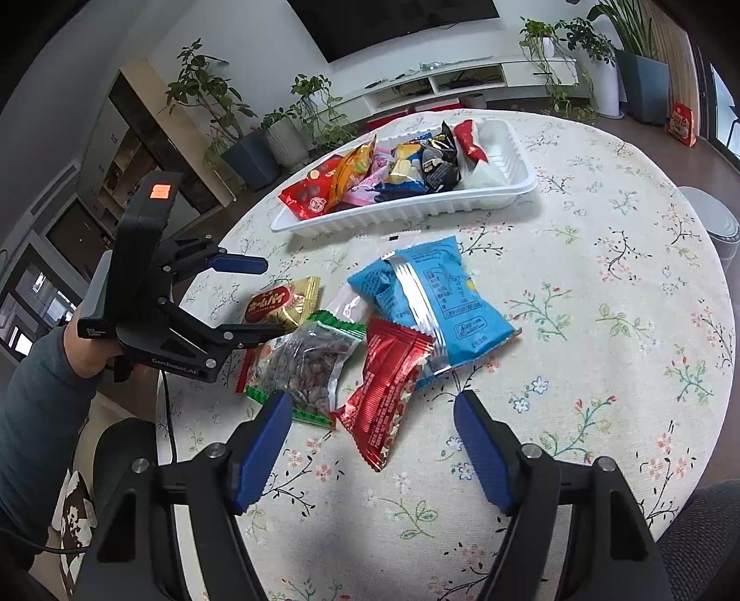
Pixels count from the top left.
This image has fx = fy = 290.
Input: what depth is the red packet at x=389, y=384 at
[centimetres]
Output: 13.1 centimetres
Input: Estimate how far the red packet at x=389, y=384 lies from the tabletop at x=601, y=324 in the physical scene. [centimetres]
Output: 12.8 centimetres
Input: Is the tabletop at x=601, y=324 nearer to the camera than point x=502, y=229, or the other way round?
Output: the tabletop at x=601, y=324
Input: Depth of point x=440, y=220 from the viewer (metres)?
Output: 0.234 metres
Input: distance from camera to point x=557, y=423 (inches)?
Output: 4.3 inches
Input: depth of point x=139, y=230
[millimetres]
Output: 107 millimetres
